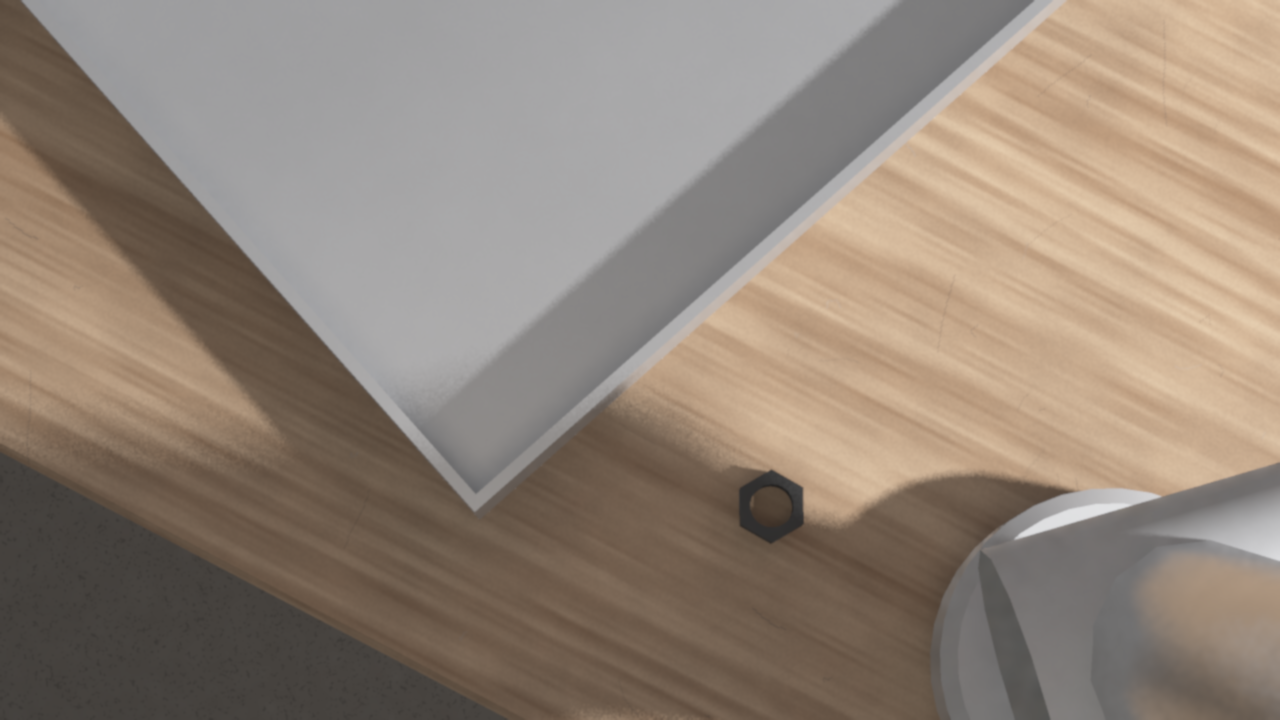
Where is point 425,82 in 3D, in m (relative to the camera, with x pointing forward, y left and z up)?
(0.874, 0.055, 0.072)

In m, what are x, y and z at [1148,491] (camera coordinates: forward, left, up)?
(0.865, -0.130, -0.034)

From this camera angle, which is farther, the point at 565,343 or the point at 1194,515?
the point at 565,343

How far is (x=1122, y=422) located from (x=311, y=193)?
0.216 m

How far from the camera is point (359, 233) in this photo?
0.869 meters

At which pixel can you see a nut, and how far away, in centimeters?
(788, 489), 85.6 centimeters

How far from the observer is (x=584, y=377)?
2.838 ft

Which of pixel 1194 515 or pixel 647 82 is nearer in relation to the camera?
pixel 1194 515

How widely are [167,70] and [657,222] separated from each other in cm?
13.2

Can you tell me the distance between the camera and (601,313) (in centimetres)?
86.7

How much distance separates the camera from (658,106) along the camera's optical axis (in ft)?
2.865

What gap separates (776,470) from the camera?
866mm

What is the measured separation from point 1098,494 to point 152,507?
23.9 cm

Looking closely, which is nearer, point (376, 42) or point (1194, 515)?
point (1194, 515)

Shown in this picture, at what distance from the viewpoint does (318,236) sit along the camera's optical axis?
0.869 metres

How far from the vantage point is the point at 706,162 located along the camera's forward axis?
871 millimetres

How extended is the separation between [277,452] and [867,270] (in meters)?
0.158

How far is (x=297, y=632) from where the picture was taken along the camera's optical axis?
1.476 metres
